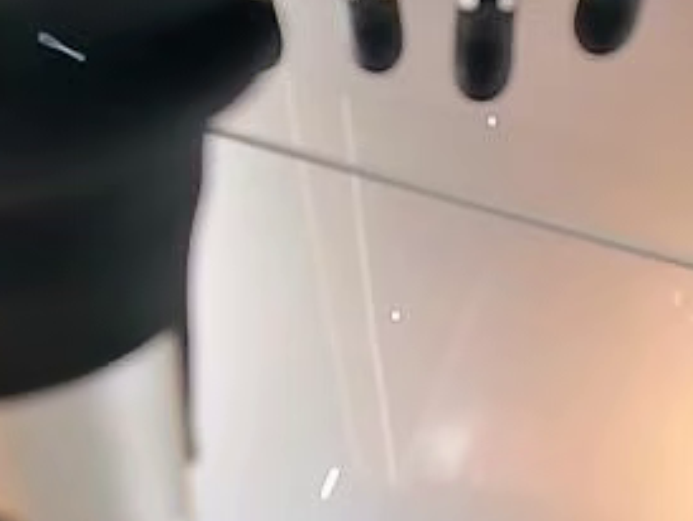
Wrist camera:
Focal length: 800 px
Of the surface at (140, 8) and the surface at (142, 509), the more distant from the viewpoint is the surface at (142, 509).
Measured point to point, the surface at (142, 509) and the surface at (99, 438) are one centimetre apart.
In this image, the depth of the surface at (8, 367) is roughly seven centimetres.
